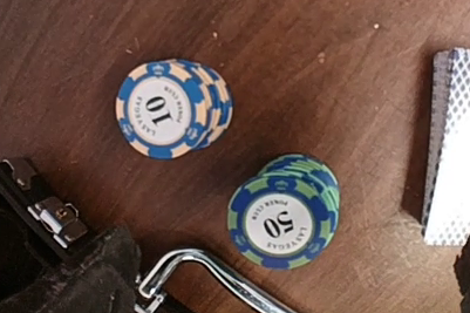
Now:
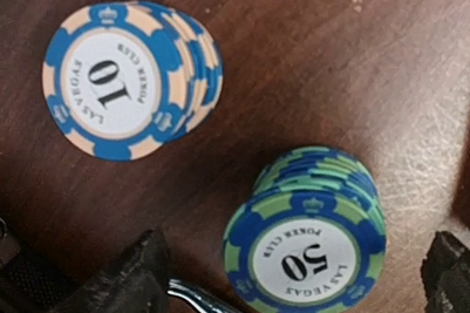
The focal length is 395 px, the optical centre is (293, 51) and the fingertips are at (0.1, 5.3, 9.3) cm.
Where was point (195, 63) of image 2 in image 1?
[212, 99]
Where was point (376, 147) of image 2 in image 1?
[339, 155]
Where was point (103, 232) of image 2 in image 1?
[150, 216]
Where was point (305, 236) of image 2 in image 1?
[278, 206]
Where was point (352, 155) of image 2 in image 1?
[320, 160]
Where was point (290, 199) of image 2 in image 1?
[267, 181]
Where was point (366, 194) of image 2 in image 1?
[321, 182]
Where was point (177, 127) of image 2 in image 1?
[201, 138]
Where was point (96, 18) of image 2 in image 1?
[151, 71]
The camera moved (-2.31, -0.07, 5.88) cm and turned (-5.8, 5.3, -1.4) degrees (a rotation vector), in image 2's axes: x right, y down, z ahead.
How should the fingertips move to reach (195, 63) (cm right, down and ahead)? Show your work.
Same point in image 1: (212, 99)
Lens distortion: small
Without the rotation = (212, 99) rotated by (5.8, -5.3, 1.4) degrees = (173, 57)
Shift in x = 173 - 195 = -22 px
Pixels from centre = 173 - 293 = -120 px
Depth = (focal length × move right - pixels from centre × move ahead) / shift = (395 × (-2.31) - (-120) × 5.88) / (-22) = (-912.45 - (-705.6)) / (-22) = -206.85 / (-22) = 9.4 cm
Right of the camera = (x - centre x) × depth / focal length = (195 - 293) × 9.4 / 395 = -2.3 cm
Down from the camera = (y - centre y) × depth / focal length = (63 - 51) × 9.4 / 395 = 0.3 cm
From the fingertips = (right, down, depth) - fingertips = (-2.3, 0.3, 9.4) - (0.1, 5.3, 9.3) = (-2.4, -5.0, 0.1) cm
Between the fingers? no
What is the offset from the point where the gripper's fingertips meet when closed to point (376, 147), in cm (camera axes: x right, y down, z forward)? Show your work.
Same point in image 1: (339, 155)
Lens distortion: small
Without the rotation = (339, 155) rotated by (5.8, -5.3, 1.4) degrees = (300, 113)
Shift in x = 300 - 376 = -76 px
Pixels from centre = 300 - 293 = 7 px
Depth = (focal length × move right - pixels from centre × move ahead) / shift = (395 × (-2.31) - 7 × 5.88) / (-76) = (-912.45 - 41.16) / (-76) = -953.61 / (-76) = 12.5 cm
Right of the camera = (x - centre x) × depth / focal length = (376 - 293) × 12.5 / 395 = 2.6 cm
Down from the camera = (y - centre y) × depth / focal length = (147 - 51) × 12.5 / 395 = 3.0 cm
From the fingertips = (right, down, depth) - fingertips = (2.6, 3.0, 12.5) - (0.1, 5.3, 9.3) = (2.5, -2.3, 3.2) cm
Between the fingers? no
